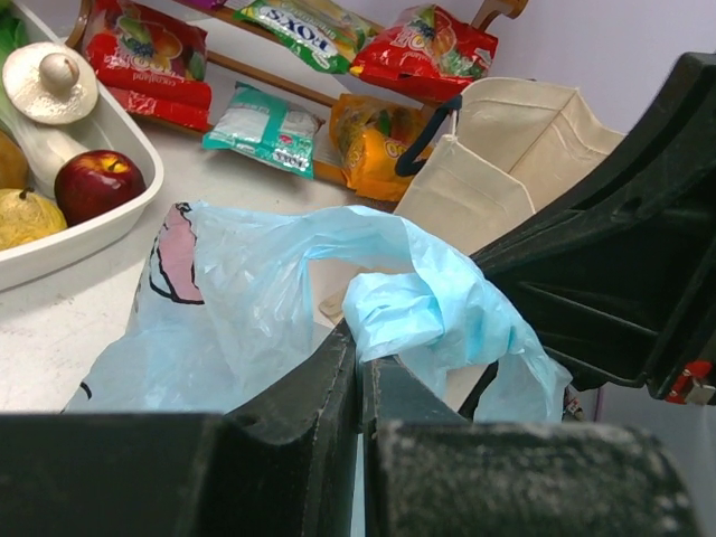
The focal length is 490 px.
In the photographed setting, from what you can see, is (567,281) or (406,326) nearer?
(406,326)

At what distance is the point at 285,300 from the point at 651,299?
124mm

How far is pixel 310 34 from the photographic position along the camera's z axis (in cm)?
55.8

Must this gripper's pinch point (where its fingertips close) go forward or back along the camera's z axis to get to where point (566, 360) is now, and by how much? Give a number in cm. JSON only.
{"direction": "forward", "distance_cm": 2.5}

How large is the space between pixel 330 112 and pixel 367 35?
16.3 centimetres

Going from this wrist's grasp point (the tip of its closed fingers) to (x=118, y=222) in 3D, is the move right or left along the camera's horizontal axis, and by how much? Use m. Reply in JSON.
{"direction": "left", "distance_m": 0.221}

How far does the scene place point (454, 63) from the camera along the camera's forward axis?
615 millimetres

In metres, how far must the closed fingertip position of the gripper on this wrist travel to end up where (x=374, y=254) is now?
0.023

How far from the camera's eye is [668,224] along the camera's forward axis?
0.137 meters

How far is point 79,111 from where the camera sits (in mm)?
495

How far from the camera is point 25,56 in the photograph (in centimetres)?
46.6

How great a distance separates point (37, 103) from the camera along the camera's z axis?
1.553 feet

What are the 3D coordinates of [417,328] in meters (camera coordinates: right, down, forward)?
(0.015, 0.015, 0.117)

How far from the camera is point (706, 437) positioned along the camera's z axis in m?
0.685

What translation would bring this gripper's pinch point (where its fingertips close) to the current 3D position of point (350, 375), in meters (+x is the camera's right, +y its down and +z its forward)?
(-0.003, 0.004, -0.047)

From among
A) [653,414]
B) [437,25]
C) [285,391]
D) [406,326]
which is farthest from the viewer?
[653,414]

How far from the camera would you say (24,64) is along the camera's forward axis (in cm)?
46.5

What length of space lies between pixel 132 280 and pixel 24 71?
0.217 meters

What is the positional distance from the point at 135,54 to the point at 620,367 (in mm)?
594

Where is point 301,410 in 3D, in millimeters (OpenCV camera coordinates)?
(-9, 23, 80)

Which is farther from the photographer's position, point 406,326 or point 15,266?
point 15,266

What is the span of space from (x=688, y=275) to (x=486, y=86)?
1.366ft

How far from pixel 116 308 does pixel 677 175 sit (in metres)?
0.466

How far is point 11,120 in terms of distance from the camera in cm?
48.9

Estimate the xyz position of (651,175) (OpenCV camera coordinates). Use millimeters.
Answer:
(88, -28, 140)

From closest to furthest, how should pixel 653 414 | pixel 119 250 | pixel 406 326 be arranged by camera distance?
pixel 406 326
pixel 119 250
pixel 653 414

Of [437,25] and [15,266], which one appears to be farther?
[437,25]
